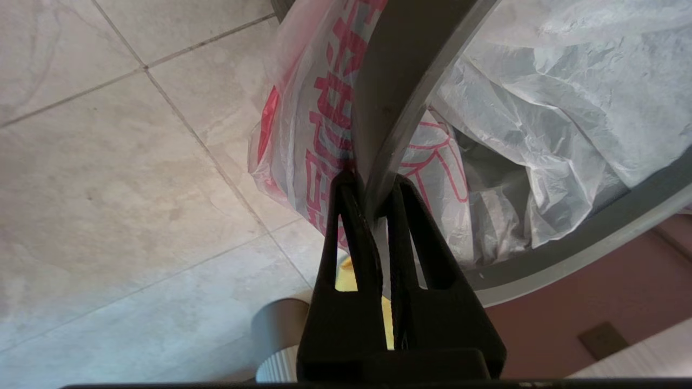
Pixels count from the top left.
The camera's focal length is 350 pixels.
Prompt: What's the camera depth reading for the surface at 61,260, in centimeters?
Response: 45.7 cm

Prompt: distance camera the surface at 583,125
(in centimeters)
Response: 18.2 cm

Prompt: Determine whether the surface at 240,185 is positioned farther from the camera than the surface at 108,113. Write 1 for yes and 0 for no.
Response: 1

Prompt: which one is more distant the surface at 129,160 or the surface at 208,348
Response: the surface at 208,348

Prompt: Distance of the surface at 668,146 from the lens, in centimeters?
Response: 18.6 cm

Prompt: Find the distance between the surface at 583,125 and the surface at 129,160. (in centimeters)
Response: 42.4 cm

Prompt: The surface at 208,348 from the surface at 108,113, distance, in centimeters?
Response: 58.2 cm

